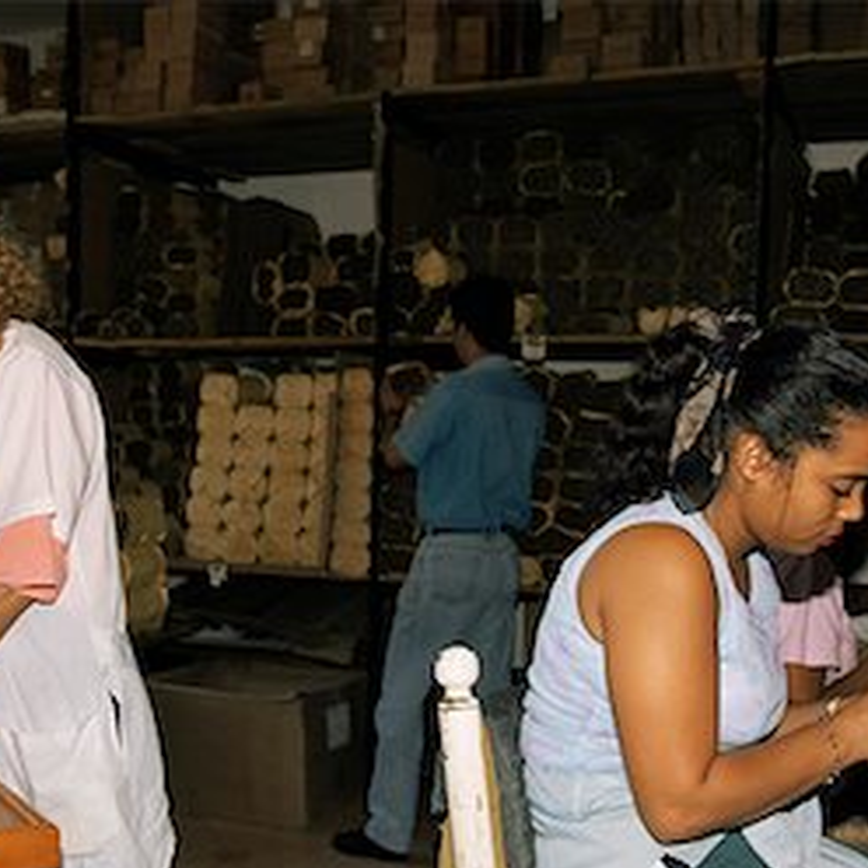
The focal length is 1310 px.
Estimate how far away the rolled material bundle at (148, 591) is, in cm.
398.2
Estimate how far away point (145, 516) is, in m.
3.996
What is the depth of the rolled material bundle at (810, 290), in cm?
375.0
